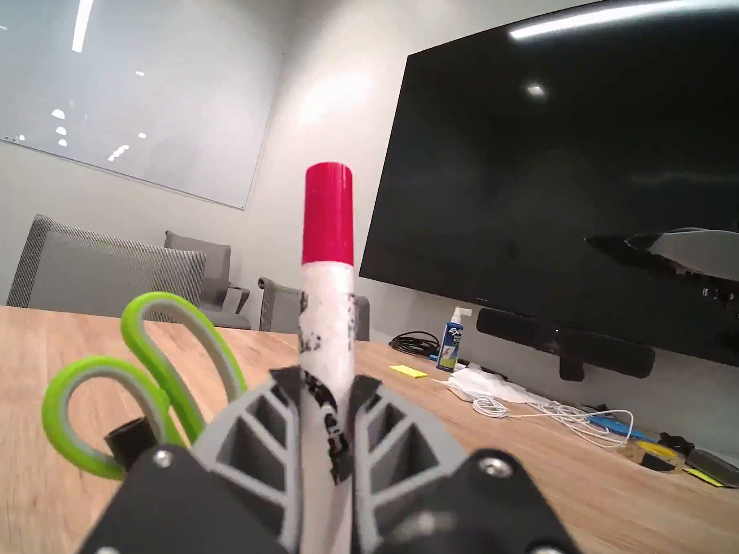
Which sits closer to the camera, the green-handled scissors or the marker, in this frame?
Answer:
the marker
How far is the red cap from me, looking through this camera? [inches] No need to be exact.
Answer:
5 inches
Taking depth into account, what's the distance between the marker at pixel (327,286) and the green-handled scissors at pixel (160,392)? [inches] No need to be exact.
Answer:
3 inches
